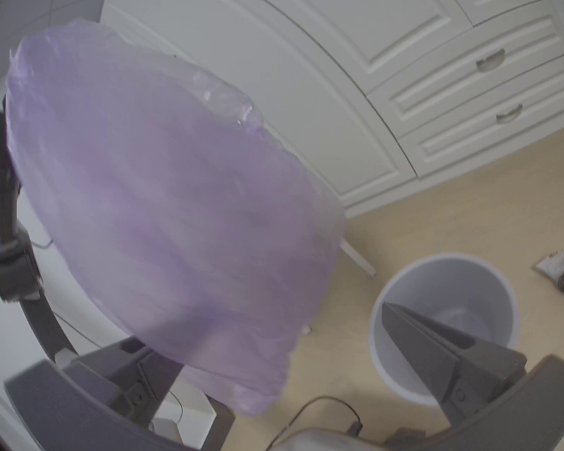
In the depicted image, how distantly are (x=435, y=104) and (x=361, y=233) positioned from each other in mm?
577

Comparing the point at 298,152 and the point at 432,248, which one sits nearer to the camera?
the point at 432,248

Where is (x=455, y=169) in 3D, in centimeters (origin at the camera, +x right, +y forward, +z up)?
(63.5, 48.7, 20.1)

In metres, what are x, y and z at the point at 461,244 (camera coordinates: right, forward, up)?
(0.517, 0.389, -0.063)

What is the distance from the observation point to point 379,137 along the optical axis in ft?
1.752

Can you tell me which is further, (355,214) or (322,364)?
(355,214)

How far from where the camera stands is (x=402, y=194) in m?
0.676

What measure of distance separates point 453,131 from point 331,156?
0.446 metres

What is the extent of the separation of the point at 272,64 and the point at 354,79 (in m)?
0.266

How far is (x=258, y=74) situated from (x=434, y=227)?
31.14 inches

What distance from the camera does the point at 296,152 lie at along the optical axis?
2.327ft

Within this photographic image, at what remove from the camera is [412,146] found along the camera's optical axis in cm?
50.3

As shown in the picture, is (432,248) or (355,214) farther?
(355,214)

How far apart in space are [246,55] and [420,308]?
34.49 inches

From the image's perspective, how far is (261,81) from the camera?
527mm

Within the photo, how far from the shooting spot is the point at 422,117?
41.8 cm

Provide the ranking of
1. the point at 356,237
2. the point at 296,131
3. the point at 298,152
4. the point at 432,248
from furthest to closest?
the point at 356,237, the point at 298,152, the point at 296,131, the point at 432,248

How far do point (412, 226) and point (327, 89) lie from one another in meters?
0.558

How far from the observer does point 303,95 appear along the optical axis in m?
0.521

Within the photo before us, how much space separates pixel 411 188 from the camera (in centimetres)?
63.5

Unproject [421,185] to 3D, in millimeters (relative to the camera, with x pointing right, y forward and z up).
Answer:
(555, 605, 156)

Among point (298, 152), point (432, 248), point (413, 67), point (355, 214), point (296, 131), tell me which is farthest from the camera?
point (355, 214)

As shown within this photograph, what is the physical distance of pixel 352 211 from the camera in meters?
0.864
